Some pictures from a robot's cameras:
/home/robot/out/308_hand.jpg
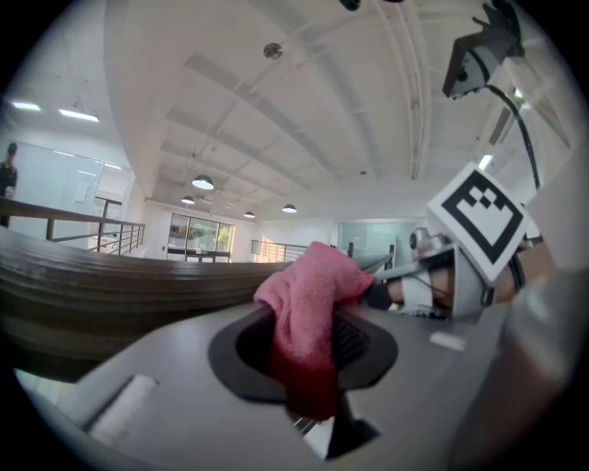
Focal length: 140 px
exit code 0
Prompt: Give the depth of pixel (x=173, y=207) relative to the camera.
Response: 16.5 feet

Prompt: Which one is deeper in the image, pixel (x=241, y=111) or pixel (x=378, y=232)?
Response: Pixel (x=378, y=232)

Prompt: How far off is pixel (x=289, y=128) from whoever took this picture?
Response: 9.3 feet

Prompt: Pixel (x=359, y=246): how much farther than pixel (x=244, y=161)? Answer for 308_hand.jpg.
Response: 5.5 feet

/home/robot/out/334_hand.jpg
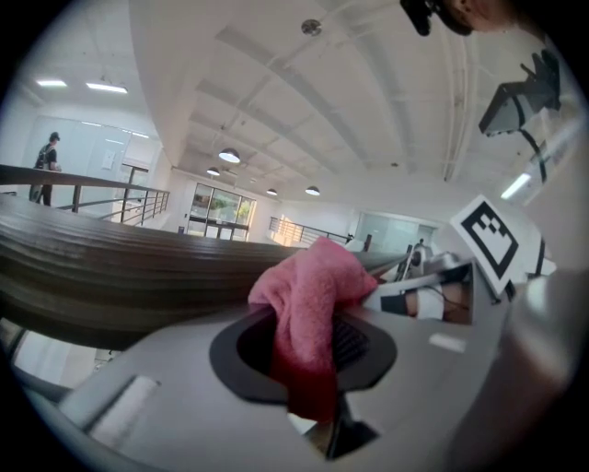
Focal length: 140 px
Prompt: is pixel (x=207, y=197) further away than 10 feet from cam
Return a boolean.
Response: True

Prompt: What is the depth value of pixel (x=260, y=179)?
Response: 24.0 feet

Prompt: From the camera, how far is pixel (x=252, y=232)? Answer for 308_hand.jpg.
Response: 26.9 feet

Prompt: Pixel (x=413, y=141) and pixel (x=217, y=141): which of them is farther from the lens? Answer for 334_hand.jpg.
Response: Pixel (x=217, y=141)

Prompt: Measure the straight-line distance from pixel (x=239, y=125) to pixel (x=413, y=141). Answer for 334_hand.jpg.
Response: 15.7 feet

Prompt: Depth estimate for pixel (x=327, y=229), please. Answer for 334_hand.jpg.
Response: 19.8 feet

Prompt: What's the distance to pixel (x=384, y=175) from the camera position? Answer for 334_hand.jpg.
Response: 13.7 feet

